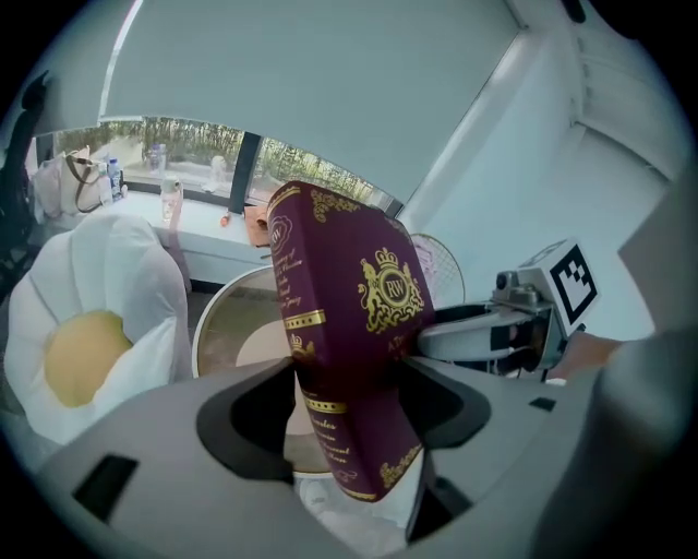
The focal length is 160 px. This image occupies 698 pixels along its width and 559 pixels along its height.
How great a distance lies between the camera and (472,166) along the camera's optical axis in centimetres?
63.0

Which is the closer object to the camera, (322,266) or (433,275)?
(322,266)

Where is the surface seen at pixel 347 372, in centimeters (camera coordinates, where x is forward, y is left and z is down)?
(9.4, 0.1, 5.8)

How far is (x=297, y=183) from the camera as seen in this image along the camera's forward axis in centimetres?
10.8

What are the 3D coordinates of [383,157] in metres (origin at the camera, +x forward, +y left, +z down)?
(0.714, -0.172, -0.616)

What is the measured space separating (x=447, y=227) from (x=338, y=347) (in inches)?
40.74

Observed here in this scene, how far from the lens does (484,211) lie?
2.603ft

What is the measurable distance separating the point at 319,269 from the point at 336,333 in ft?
0.134

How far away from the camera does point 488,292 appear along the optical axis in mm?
783

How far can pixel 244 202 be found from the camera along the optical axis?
733 millimetres

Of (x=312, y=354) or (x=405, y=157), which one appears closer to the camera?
(x=312, y=354)

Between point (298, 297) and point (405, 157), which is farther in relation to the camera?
point (405, 157)

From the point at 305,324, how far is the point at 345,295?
0.100 ft

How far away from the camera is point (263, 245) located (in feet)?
2.147

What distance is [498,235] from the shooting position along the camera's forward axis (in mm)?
784

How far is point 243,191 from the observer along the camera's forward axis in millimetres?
681

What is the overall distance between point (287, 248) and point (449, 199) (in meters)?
0.955

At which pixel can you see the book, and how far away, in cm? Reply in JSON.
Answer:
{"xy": [344, 329], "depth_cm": 9.9}
